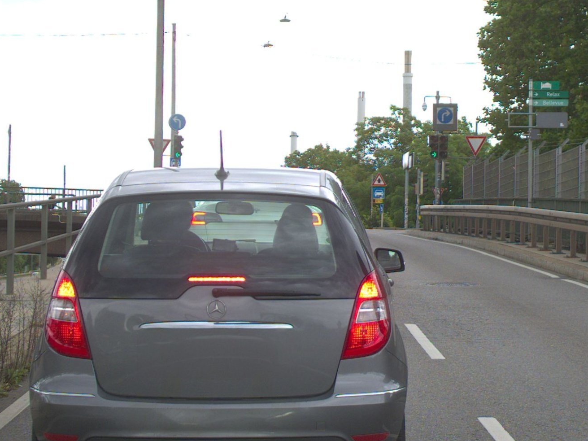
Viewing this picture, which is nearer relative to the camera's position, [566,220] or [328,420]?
[328,420]

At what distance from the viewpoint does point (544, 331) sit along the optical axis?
1539 centimetres

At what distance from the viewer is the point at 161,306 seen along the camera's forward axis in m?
6.79

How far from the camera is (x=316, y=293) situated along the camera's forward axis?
268 inches

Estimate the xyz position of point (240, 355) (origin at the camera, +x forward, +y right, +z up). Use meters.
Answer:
(6.79, -0.24, -0.59)

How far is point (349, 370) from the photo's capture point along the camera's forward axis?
269 inches

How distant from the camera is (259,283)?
7237 mm

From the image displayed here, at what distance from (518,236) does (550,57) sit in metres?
9.56

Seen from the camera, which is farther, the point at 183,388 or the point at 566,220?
the point at 566,220

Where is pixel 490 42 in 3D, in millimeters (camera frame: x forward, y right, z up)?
(44824, 5730, 5158)

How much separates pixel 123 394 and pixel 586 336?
8.89 meters

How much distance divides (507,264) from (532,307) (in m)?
9.30

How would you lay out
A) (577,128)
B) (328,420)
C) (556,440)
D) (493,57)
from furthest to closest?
(493,57) → (577,128) → (556,440) → (328,420)

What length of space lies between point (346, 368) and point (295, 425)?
13.3 inches

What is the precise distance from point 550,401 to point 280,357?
432 centimetres

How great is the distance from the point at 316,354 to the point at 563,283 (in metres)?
16.1

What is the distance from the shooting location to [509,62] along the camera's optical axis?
42.9m

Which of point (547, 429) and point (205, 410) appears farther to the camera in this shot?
point (547, 429)

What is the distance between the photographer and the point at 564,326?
15.9 m

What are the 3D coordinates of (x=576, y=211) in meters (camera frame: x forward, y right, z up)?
(31.37, 5.79, 0.18)

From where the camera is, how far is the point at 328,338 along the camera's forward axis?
22.4 feet

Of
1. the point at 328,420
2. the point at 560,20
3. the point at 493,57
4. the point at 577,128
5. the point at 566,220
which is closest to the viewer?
the point at 328,420

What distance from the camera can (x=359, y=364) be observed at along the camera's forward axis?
684 cm
